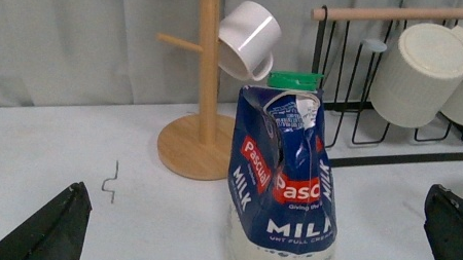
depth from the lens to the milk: 23.5 cm
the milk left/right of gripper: Right
